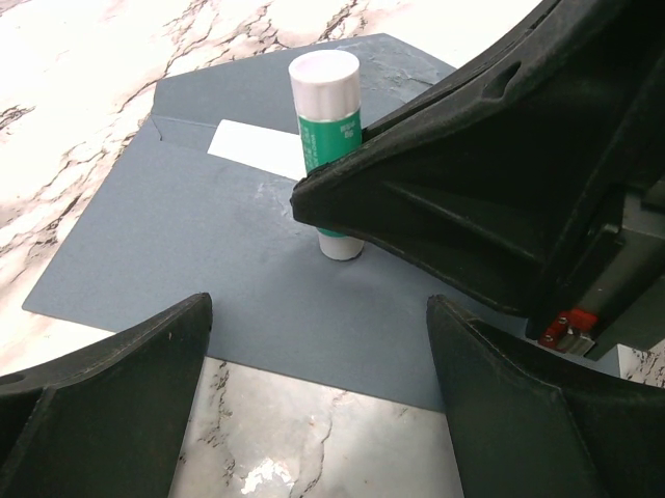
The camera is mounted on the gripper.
[request] How far back from the lens is point (467, 239)?
[reply] Around 11.6cm
[request] Work out how far point (269, 297) is from point (44, 305).
[reply] Around 8.7cm
[request] What is the true 3D distance from point (407, 287) to point (134, 240)?
[reply] Around 11.5cm
[request] What's the range from the camera to point (134, 240)?
[reply] Around 17.0cm
[request] How far away from the viewer does point (44, 305) sit?
[reply] Around 15.6cm
